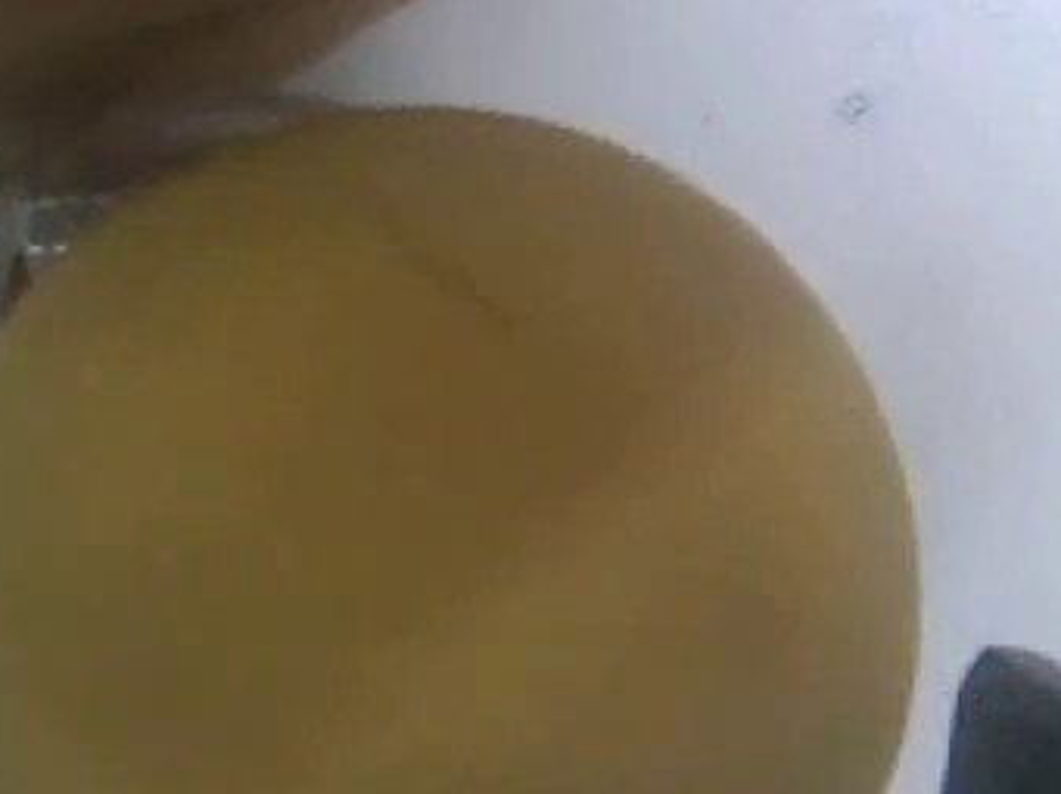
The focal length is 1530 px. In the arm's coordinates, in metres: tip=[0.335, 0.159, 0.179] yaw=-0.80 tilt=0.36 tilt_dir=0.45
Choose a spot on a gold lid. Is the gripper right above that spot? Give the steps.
Gold lid: pixel (409, 459)
Where the gripper would land: (351, 705)
Offset right in the picture ≈ 0.005 m
Offset up in the picture ≈ 0.021 m
Picture right, in the arm's axes = (cos(yaw), sin(yaw)) = (cos(-0.80), sin(-0.80)) = (0.697, -0.717)
Picture up, in the arm's axes = (-sin(yaw), cos(yaw)) = (0.717, 0.697)
Move = offset right × picture right + offset up × picture up = 0.005 × (0.697, -0.717) + 0.021 × (0.717, 0.697) = (0.019, 0.011) m
Target = tip + move = (0.335, 0.159) + (0.019, 0.011) = (0.354, 0.170) m
Distance to move = √(0.019² + 0.011²) = 0.022 m
Lined up (within 0.02 m)? 0.022 ≥ 0.02, so no
